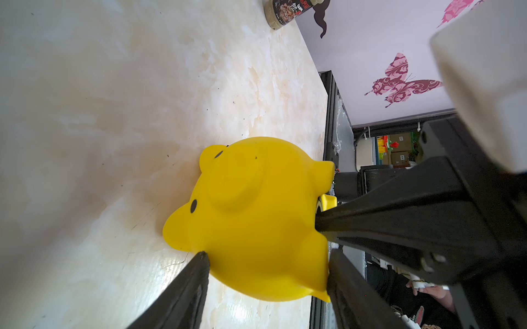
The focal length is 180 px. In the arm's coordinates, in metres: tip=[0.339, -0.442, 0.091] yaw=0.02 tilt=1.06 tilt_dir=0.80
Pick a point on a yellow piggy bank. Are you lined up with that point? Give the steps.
Yellow piggy bank: pixel (246, 218)
Where the gripper would land, going straight down: (263, 261)
Gap right in the picture ~ -0.004 m
Gap up in the picture ~ 0.020 m
Picture right, in the arm's axes = (cos(yaw), sin(yaw)) = (cos(0.02), sin(0.02)) = (1.000, 0.020)
Picture up, in the arm's axes = (-sin(yaw), cos(yaw)) = (-0.020, 1.000)
Move = gap right * picture right + gap up * picture up = -0.004 * (1.000, 0.020) + 0.020 * (-0.020, 1.000) = (-0.004, 0.020) m
New position = tip + move = (0.339, -0.442) + (-0.004, 0.020) = (0.335, -0.422) m
Distance to move = sqrt((-0.004)**2 + 0.020**2) = 0.02040 m
Lined up (within 0.02 m)? 0.02040 >= 0.02, so no
